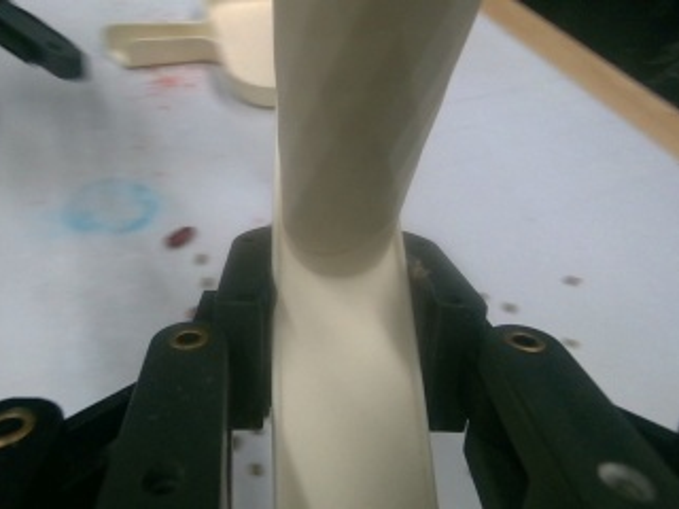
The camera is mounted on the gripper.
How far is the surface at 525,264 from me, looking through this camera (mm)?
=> 279
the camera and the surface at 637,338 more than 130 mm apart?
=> Yes
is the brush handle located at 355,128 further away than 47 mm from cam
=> Yes
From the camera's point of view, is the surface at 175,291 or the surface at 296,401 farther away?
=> surface at 175,291
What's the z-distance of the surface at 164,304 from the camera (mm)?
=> 223
